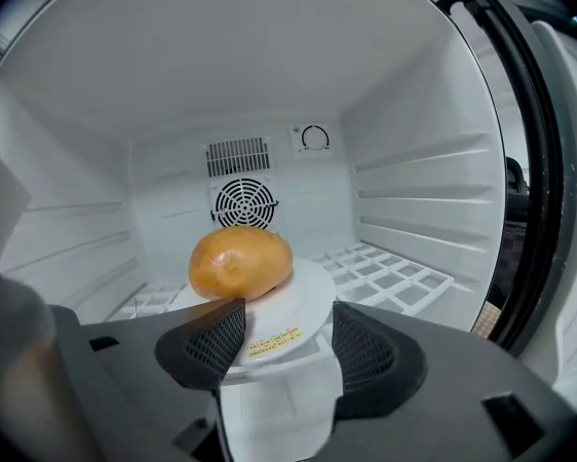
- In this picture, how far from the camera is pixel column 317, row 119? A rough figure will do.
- 212 millimeters
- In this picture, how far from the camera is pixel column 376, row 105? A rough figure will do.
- 151 millimeters
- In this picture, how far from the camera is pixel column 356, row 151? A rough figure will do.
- 214 millimeters
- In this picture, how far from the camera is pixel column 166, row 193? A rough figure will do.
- 183 millimeters
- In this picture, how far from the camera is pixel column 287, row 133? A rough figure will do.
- 211 millimeters
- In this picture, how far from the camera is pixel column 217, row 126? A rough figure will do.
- 180 millimeters
